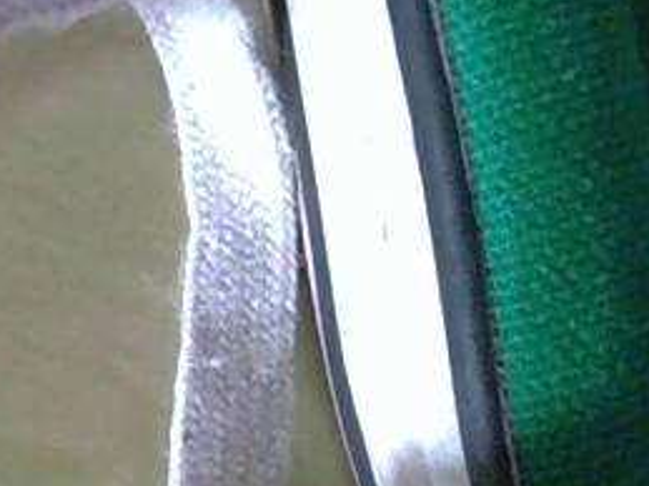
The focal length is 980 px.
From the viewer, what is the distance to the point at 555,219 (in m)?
0.068

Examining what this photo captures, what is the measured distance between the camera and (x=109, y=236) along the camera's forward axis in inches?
3.42

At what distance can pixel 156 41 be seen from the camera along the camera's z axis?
0.290 ft

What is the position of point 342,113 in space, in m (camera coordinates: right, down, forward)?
(0.001, -0.010, 0.077)

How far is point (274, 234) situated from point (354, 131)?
17mm

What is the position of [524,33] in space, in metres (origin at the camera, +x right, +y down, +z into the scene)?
(0.013, -0.013, 0.068)

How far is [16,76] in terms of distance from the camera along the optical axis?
3.33 inches

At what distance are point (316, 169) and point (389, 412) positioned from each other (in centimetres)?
2.1

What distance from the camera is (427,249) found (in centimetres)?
7.2

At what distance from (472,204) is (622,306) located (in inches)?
0.47

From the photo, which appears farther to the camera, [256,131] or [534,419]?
[256,131]

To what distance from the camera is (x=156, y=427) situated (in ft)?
0.289

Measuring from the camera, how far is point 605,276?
0.068 m

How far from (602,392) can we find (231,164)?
38 millimetres

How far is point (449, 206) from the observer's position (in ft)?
0.231

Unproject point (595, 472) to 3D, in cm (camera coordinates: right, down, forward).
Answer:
(1.8, 1.6, 6.8)

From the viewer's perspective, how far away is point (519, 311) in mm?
69
